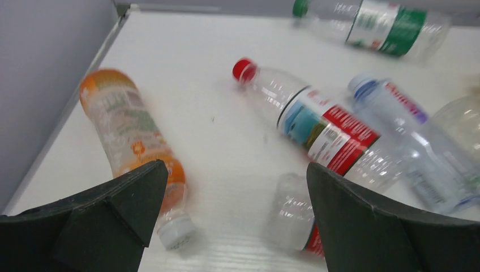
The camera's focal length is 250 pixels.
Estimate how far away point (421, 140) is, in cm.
24.8
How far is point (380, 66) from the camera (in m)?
0.377
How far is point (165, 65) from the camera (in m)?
0.378
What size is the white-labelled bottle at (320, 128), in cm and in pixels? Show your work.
Actual span ≈ 22.4 cm
Edge pixels: (234, 66), (394, 181)
Apparent span = √((394 - 234)² + (181 - 66)²) = 197 px
